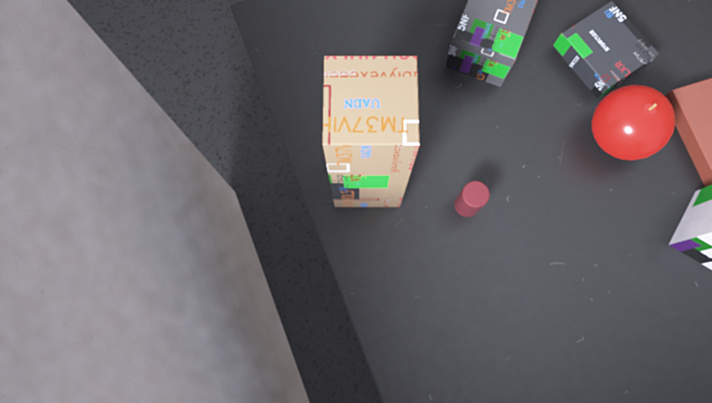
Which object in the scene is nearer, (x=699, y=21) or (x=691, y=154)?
(x=691, y=154)

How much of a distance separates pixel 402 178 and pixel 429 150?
138mm

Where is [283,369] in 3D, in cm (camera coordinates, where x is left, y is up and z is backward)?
(13.9, -32.3, -103.4)

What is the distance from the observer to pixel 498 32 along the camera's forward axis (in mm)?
575

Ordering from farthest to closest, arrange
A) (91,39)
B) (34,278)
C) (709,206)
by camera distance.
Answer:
(91,39), (709,206), (34,278)

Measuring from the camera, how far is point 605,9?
0.62 meters

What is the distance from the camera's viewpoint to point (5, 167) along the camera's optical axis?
32.2 cm

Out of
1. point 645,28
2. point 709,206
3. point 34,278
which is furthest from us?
point 645,28

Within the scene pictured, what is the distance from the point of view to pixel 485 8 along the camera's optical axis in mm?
581

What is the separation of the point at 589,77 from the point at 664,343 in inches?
11.78

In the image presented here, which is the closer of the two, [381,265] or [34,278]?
[34,278]

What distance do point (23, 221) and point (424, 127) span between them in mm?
418

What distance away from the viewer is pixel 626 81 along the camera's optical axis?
2.071 feet

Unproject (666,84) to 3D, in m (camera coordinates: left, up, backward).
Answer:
(-0.362, 0.137, -0.630)

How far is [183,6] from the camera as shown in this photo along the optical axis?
1.46 metres

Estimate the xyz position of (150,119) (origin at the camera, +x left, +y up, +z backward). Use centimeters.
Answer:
(28.1, 11.2, -73.9)

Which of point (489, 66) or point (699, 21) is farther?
point (699, 21)

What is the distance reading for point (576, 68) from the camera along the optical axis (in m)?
0.63

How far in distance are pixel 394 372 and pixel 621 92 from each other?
14.73 inches

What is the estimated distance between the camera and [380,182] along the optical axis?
1.639 ft

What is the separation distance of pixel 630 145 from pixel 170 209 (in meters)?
0.52

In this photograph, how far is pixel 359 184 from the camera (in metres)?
0.51

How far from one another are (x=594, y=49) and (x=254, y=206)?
2.970 ft
